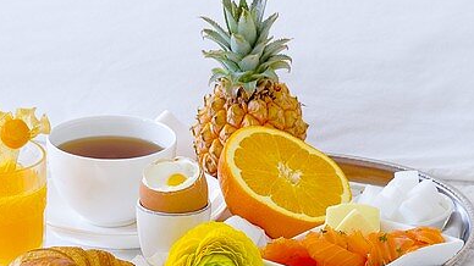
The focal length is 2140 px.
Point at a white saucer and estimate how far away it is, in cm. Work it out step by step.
Location: (99, 233)
Opposite edges: (47, 227), (222, 210)
Span in the image = sqrt((222 - 47)^2 + (227 - 210)^2) = 176 px
Actual span ≈ 12.5 cm
Depth = focal length * actual span / span in the image = 2140 * 12.5 / 176 = 152.0 cm
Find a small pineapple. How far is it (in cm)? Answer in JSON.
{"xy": [244, 81], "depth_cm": 156.5}
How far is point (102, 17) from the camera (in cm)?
172.0
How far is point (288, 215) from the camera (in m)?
1.48
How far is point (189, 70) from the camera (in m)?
1.70
